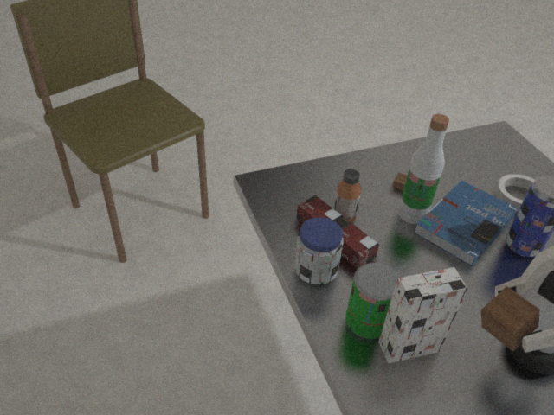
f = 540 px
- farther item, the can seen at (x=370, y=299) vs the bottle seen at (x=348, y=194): The bottle
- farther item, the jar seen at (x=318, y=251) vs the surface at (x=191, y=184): The surface at (x=191, y=184)
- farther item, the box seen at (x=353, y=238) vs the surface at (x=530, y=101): The surface at (x=530, y=101)
